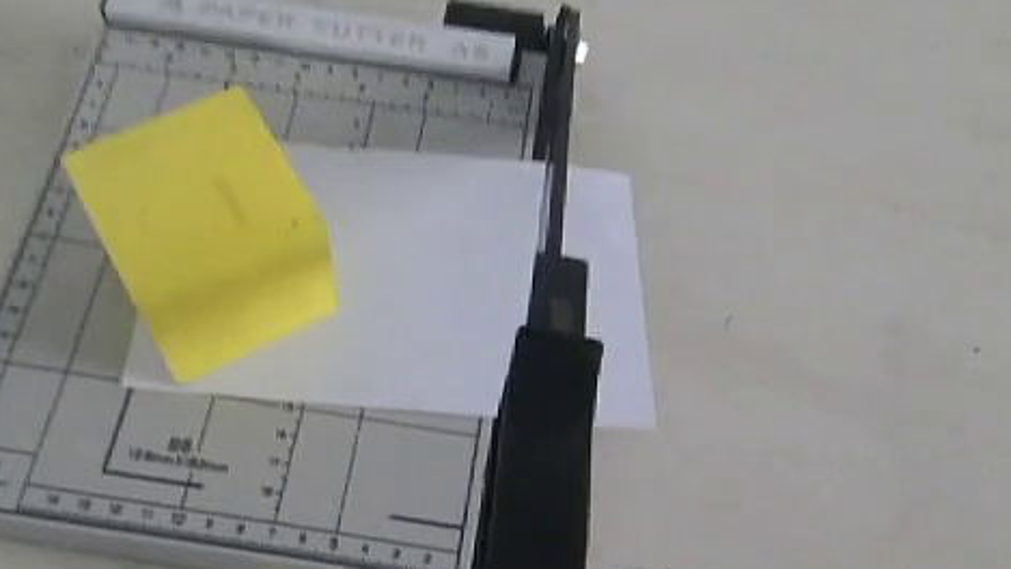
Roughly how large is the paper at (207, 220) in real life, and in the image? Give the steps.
Actual size ≈ 8.1 cm
Endpoints: (158, 116), (266, 344)
Apparent size = sqrt((266 - 158)^2 + (344 - 116)^2) = 252 px
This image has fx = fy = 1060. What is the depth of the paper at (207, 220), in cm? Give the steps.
Distance = focal length * actual size / apparent size = 1060 * 8.1 / 252 = 34.1 cm
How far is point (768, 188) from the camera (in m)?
0.45
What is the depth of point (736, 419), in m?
0.40
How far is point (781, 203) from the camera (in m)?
0.44
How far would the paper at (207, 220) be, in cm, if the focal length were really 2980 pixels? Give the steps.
Distance = focal length * actual size / apparent size = 2980 * 8.1 / 252 = 95.8 cm
